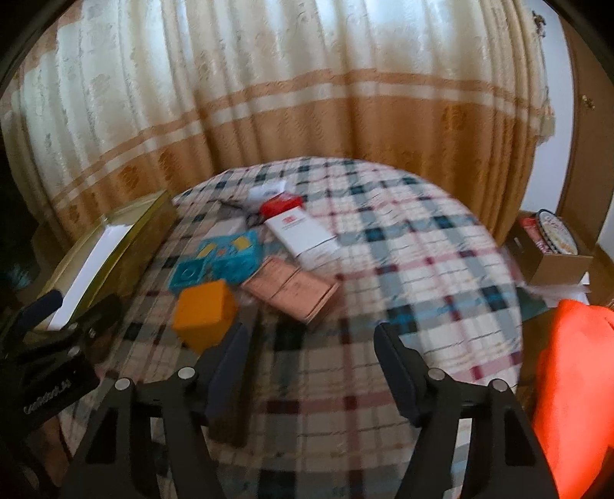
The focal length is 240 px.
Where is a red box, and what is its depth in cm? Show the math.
Position in the image: (280, 204)
Edge pixels: (259, 212), (301, 196)
Size in pixels = √((301 - 259)² + (212 - 196)²) = 45 px
True size ≈ 5.2 cm
Depth = focal length · true size / size in pixels = 240 · 5.2 / 45 = 27.7 cm
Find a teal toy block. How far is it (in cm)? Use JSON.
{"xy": [219, 261], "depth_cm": 19.7}
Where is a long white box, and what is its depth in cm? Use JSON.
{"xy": [303, 234], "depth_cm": 21.3}
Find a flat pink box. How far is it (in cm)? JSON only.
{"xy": [292, 292], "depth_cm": 17.7}
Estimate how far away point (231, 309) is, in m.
0.161
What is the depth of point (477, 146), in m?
0.440
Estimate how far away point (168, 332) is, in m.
0.181
